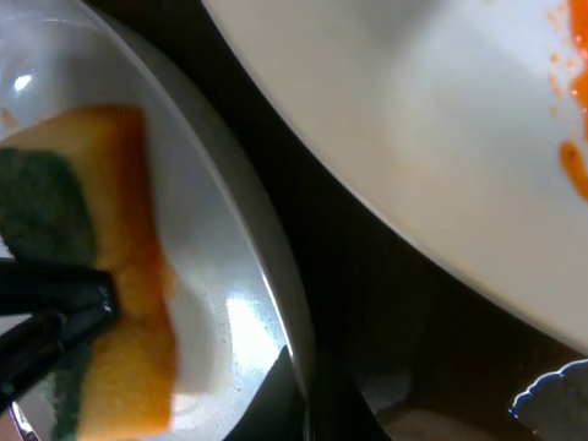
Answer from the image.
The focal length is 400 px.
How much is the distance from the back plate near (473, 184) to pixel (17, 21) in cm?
14.9 cm.

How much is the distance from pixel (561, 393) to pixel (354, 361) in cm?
4.3 cm.

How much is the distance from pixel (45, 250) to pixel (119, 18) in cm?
6.7 cm.

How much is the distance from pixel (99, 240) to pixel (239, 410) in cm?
6.4 cm.

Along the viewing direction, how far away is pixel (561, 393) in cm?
7.0 cm.

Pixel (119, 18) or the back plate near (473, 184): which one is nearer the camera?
The back plate near (473, 184).

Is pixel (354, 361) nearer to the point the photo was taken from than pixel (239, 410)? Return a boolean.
True

